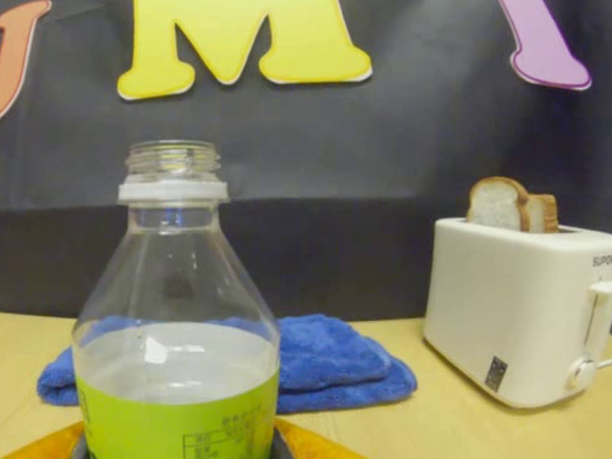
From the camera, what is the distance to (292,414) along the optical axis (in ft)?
1.006

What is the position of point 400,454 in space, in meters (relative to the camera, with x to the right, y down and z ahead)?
(0.085, 0.184, 0.245)

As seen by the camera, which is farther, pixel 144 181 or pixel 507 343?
pixel 507 343

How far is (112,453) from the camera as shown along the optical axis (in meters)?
0.078

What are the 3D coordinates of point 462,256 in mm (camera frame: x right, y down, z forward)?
(171, 30, 398)

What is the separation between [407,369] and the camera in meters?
0.356

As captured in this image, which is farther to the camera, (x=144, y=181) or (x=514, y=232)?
(x=514, y=232)

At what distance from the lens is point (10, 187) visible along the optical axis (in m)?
0.496

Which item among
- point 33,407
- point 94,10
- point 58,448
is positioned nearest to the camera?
point 58,448

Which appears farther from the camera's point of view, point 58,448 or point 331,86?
point 331,86

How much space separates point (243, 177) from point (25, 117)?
0.388 m

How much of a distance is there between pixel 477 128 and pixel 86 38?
2.009 ft

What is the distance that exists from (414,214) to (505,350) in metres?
0.248

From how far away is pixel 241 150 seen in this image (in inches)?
19.90

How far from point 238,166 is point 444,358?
14.73 inches

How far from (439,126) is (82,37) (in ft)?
1.860

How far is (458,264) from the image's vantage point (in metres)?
0.406

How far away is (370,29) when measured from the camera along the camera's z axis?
0.494 metres

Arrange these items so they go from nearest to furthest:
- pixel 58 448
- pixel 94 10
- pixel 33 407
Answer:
1. pixel 58 448
2. pixel 33 407
3. pixel 94 10

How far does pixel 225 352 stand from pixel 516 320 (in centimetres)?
30.2

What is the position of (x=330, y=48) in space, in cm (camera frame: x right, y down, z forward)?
(5.2, -28.3, 49.7)

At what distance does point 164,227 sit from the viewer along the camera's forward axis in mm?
95

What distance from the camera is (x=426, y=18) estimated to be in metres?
0.487
